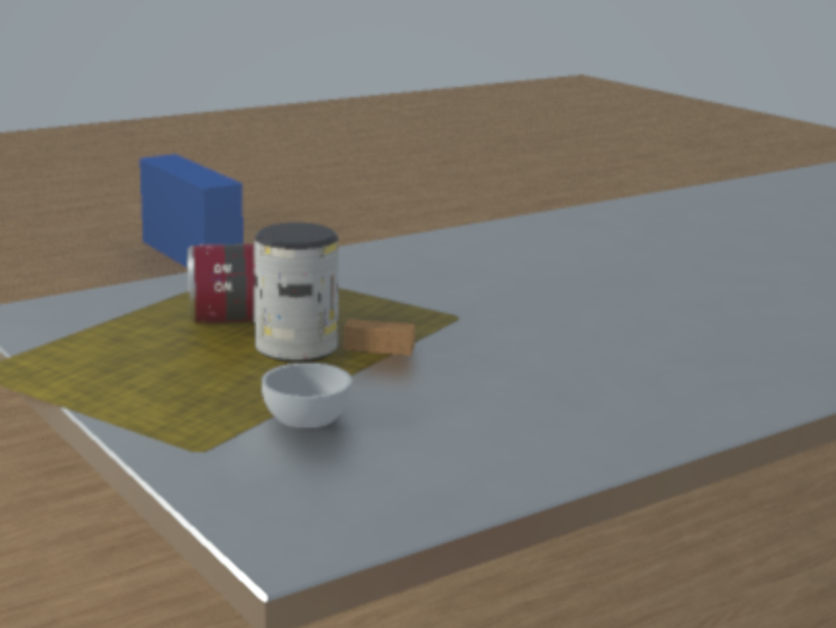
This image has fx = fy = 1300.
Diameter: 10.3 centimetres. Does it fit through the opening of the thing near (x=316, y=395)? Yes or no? No
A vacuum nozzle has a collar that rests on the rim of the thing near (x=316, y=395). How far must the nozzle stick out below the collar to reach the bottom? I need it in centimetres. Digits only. 2.5
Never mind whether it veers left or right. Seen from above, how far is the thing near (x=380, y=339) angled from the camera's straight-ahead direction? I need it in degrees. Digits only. 81
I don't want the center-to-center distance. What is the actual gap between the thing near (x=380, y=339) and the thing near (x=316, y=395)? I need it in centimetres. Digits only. 11.3
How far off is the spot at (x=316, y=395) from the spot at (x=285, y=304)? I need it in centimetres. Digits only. 10.3
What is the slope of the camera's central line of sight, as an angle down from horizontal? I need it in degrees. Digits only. 19
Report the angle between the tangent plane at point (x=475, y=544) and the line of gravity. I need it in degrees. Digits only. 1
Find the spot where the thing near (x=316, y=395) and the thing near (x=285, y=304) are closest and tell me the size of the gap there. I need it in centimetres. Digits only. 7.5
